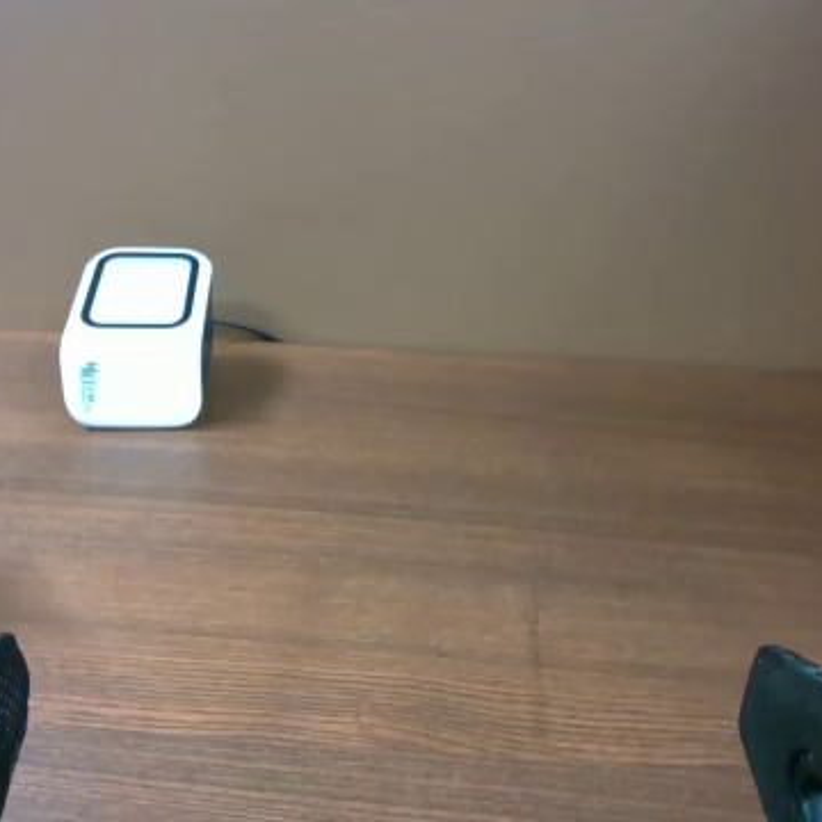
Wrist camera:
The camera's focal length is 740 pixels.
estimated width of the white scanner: 0.09 m
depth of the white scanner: 0.48 m
